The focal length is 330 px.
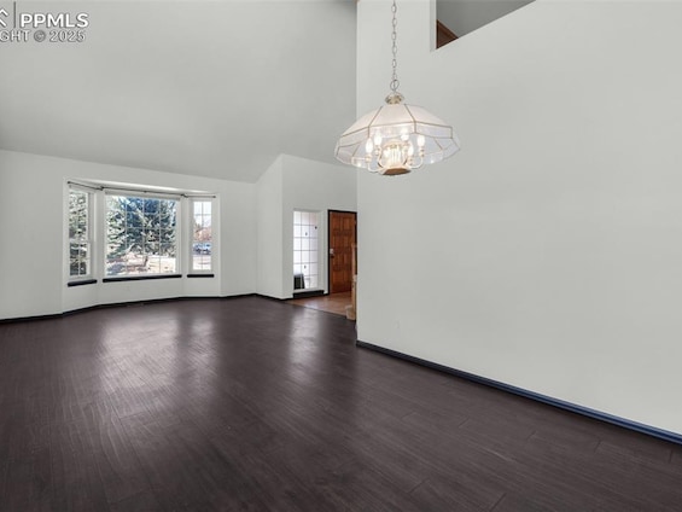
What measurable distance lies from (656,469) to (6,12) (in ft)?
21.2

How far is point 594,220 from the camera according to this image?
2437mm

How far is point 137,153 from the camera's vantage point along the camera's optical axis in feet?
18.5

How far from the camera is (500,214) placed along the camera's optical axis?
2.90m

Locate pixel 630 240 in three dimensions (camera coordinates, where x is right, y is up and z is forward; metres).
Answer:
(1.91, 0.10, 2.31)

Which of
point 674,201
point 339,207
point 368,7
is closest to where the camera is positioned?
point 674,201

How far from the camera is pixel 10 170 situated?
4720 mm

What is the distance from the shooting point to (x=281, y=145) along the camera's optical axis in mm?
6595

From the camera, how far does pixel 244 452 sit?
1913mm

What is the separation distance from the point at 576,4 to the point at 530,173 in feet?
3.91

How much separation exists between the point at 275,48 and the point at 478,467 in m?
5.28

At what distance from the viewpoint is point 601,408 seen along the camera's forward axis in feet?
7.97

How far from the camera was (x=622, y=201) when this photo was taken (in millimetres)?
2334

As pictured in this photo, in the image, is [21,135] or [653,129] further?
[21,135]

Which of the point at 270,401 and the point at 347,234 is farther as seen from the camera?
the point at 347,234

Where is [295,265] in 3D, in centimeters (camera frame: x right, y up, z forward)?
(-107, -21, 748)

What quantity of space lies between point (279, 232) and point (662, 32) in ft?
19.2

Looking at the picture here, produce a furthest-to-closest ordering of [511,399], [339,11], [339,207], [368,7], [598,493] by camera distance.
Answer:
1. [339,207]
2. [339,11]
3. [368,7]
4. [511,399]
5. [598,493]

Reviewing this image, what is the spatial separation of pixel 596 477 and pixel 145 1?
558cm

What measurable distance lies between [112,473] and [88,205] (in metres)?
5.76

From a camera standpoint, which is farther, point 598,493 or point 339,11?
point 339,11

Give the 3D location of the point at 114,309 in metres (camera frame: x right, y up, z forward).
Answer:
(-4.24, -1.00, 5.95)

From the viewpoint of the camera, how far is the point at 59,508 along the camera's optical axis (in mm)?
1443
